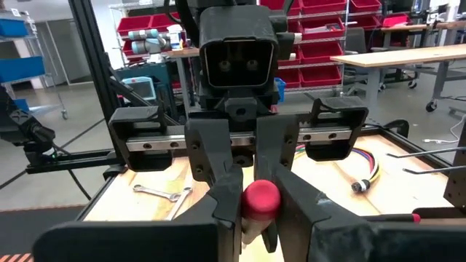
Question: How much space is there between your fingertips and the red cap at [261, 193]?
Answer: Around 0.026 m.

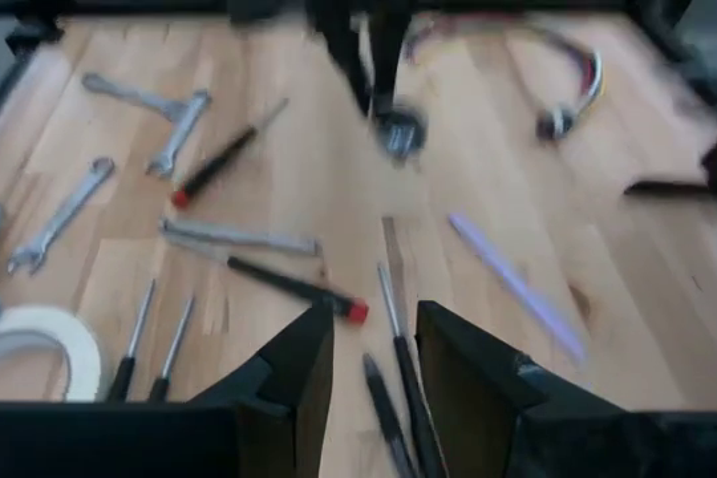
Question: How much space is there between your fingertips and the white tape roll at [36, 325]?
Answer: Around 0.259 m.

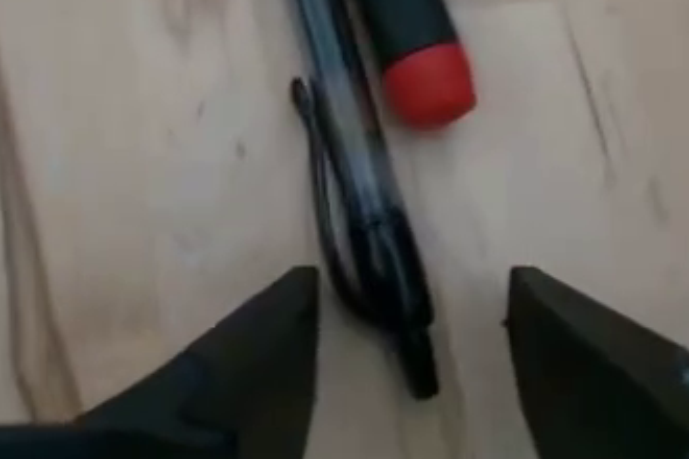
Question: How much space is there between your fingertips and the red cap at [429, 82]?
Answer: Around 0.033 m.

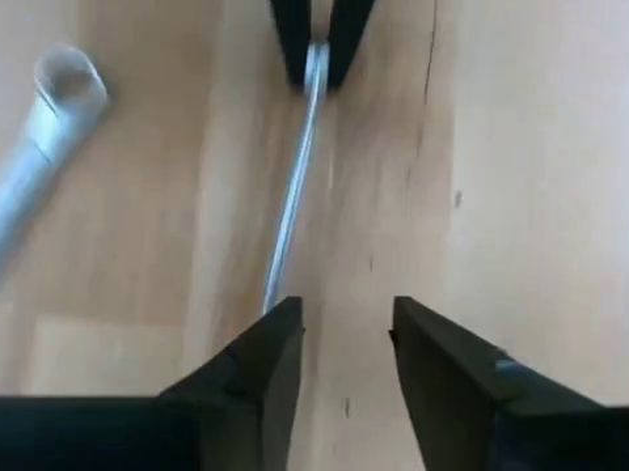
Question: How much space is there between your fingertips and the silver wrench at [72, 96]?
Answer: Around 0.107 m.

